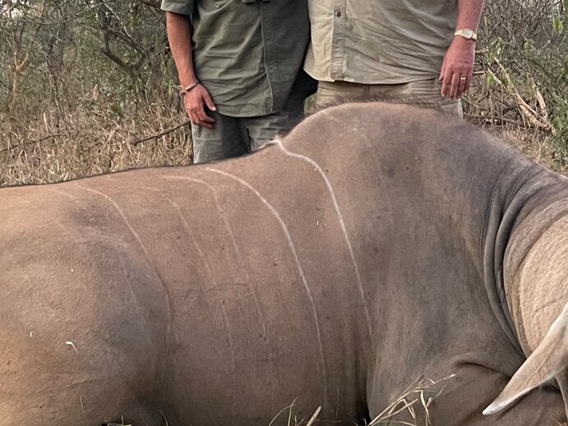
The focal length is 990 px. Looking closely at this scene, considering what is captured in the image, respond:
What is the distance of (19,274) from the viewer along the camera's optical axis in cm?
280

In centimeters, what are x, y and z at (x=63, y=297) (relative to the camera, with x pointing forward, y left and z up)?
(275, 59, -23)

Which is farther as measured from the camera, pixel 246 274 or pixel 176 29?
pixel 176 29

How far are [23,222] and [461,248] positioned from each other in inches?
50.8

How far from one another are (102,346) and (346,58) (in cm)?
168

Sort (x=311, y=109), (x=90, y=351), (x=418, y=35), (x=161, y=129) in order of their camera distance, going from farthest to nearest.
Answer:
1. (x=161, y=129)
2. (x=311, y=109)
3. (x=418, y=35)
4. (x=90, y=351)

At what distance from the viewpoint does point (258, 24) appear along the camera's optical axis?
13.4 ft

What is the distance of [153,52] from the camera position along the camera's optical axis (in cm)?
682

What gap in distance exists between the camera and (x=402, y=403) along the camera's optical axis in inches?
113

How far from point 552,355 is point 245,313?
981mm

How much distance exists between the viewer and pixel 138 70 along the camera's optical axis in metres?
6.98

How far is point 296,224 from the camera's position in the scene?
302 cm

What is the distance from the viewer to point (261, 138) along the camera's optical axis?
422cm

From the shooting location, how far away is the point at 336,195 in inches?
119

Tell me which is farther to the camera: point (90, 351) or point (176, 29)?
point (176, 29)

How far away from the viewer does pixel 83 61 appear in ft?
26.8

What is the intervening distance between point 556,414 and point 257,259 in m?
0.96

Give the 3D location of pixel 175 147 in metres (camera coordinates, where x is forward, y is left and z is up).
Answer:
(5.96, 0.64, 0.40)

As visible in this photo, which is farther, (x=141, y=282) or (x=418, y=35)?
(x=418, y=35)

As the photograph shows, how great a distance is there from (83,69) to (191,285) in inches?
219

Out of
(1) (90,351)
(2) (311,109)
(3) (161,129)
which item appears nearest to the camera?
(1) (90,351)

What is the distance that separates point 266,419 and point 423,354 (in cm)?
50

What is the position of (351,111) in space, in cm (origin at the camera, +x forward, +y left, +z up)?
(318, -22, 33)
